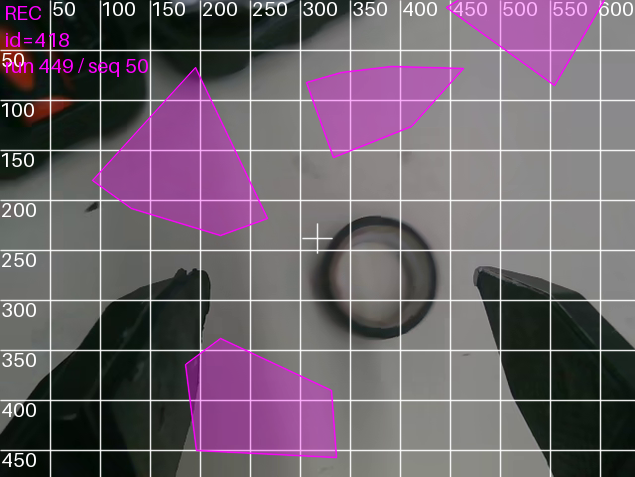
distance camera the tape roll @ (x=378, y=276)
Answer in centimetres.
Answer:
16.8 cm
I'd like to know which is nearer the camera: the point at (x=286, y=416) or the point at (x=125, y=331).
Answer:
the point at (x=125, y=331)
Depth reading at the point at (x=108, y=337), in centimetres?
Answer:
6.1 cm
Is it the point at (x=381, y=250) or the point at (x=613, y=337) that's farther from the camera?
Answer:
the point at (x=381, y=250)
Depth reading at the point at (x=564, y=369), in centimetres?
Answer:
6.6 cm
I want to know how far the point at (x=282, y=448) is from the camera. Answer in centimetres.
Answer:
13.7 cm
